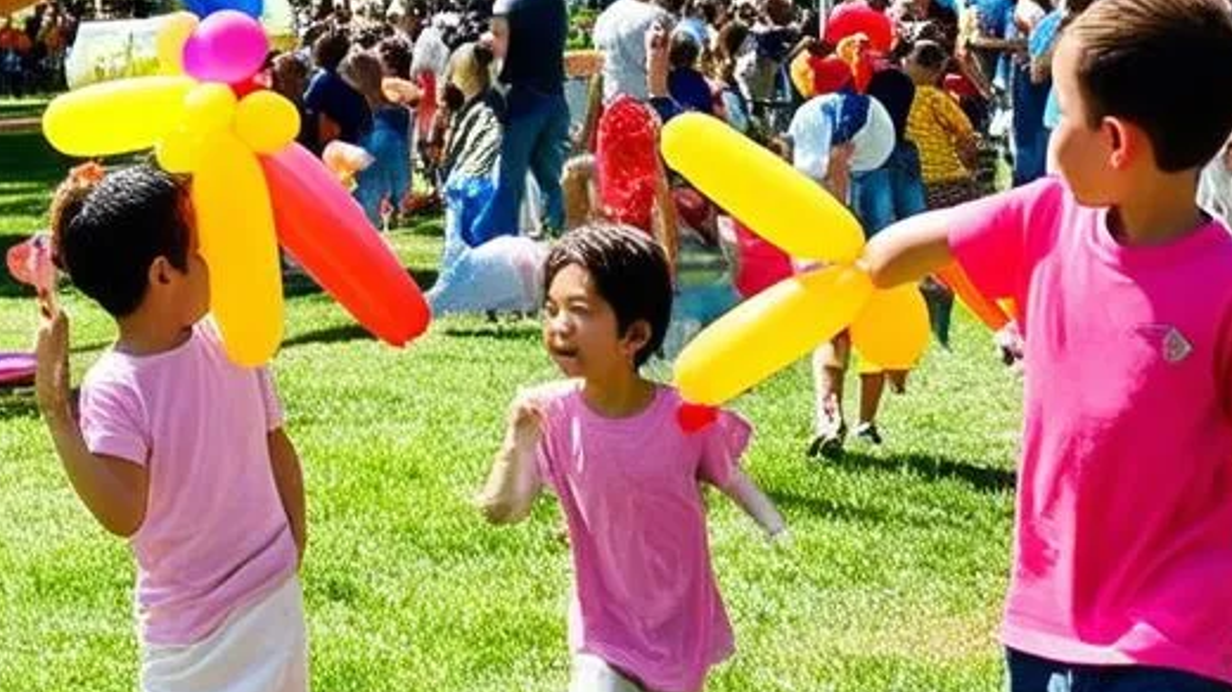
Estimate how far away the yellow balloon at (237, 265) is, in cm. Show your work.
Edge pixels: (222, 137), (261, 366)
Real size ~ 33.5 cm
Apparent size = sqrt((261 - 222)**2 + (366 - 137)**2) = 232 px
Focal length ~ 2160 px
Depth = focal length * real size / apparent size = 2160 * 33.5 / 232 = 311.9 cm
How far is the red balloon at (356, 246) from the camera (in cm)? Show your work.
Edge pixels: (267, 155), (409, 345)
Real size ~ 35.5 cm
Apparent size = sqrt((409 - 267)**2 + (345 - 155)**2) = 237 px
Depth = focal length * real size / apparent size = 2160 * 35.5 / 237 = 323.5 cm
